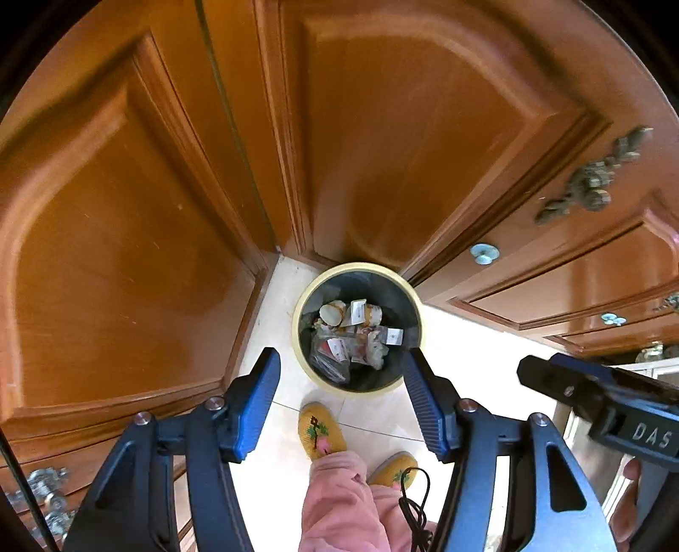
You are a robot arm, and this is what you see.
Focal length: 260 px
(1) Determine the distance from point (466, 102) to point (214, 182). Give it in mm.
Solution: That's roughly 265 mm.
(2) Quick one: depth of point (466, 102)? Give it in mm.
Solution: The camera is 138 mm from point (466, 102).
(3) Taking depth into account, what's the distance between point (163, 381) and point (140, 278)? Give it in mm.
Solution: About 150 mm apart.
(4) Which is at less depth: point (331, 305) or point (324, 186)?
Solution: Point (324, 186), by the look of it.
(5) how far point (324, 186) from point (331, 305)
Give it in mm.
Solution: I'd say 309 mm.
